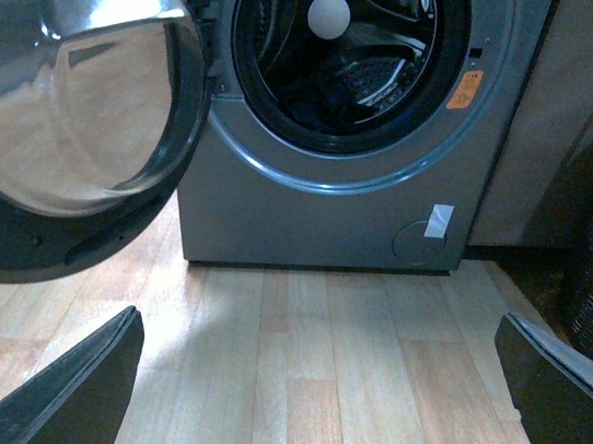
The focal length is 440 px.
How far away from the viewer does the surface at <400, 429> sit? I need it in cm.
69.6 cm.
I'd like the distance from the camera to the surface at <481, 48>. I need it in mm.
740 mm.
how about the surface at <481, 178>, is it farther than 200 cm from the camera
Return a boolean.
False
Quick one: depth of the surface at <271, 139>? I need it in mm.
838 mm.
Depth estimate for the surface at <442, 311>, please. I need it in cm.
94.1 cm.
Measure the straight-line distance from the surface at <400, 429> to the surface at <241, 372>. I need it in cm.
28.3 cm.
